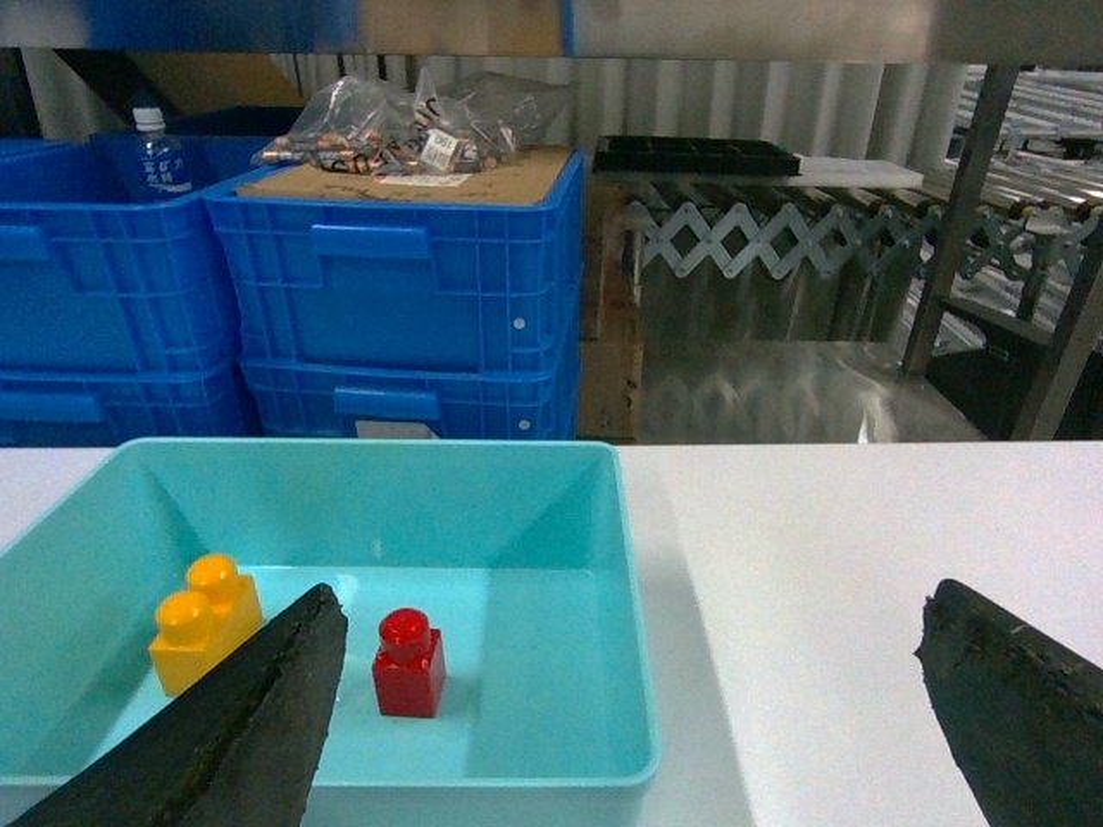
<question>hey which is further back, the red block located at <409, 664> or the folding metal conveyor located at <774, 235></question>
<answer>the folding metal conveyor</answer>
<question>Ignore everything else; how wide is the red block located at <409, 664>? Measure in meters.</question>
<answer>0.037 meters</answer>
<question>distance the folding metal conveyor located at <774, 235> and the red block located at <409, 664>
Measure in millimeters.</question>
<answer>1381 millimeters</answer>
